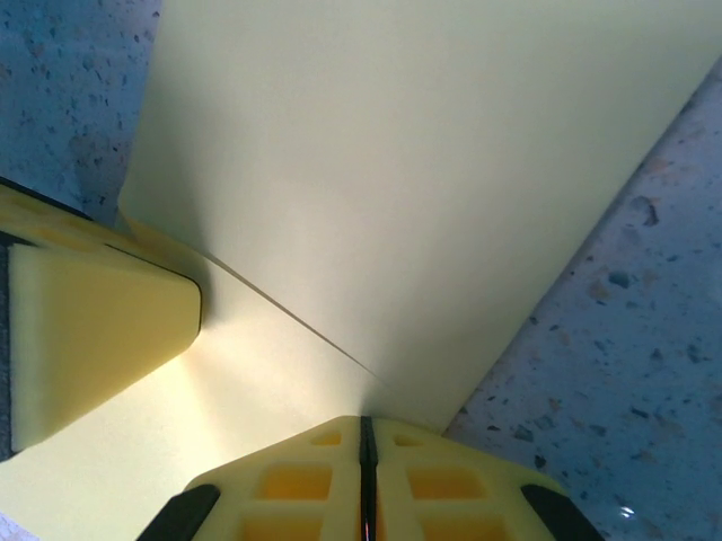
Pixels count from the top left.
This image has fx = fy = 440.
<question>In this image, is the point at x=591, y=450 over 5 inches away from the camera? (yes/no)</question>
<answer>no</answer>
<question>What depth would a depth sensor at the camera report for the point at x=424, y=426? A rough figure will do.</question>
<answer>~3 inches</answer>
<question>The point at x=298, y=228 — depth? A rough figure will do.</question>
<answer>~4 inches</answer>
<question>Depth to the point at x=388, y=343, please. A rough figure will do.</question>
<answer>~3 inches</answer>
<question>Under 6.7 inches from the camera, the point at x=310, y=251? (yes/no)</question>
<answer>yes</answer>
